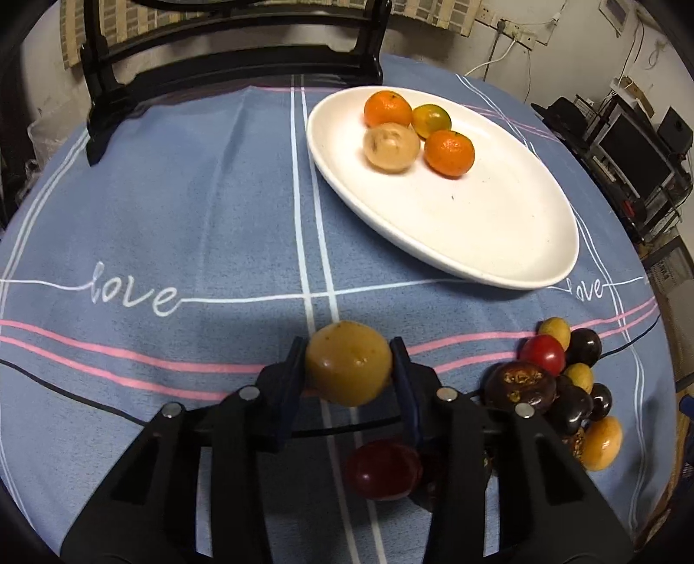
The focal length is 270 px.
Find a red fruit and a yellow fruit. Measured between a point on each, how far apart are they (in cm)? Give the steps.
Red fruit: at (381, 470), depth ≈ 8.5 cm
Yellow fruit: at (348, 355), depth ≈ 9.9 cm
Offset in the image plane ≈ 4.9 cm
Depth offset = 9.9 - 8.5 = 1.4 cm
Distance = √(offset in the image plane² + depth offset²) = √(4.9² + 1.4²) = 5.1 cm
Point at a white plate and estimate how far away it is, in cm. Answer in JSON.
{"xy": [502, 224], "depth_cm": 19.2}
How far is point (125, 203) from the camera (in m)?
0.147
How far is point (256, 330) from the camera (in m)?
0.128
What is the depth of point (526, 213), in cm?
20.6
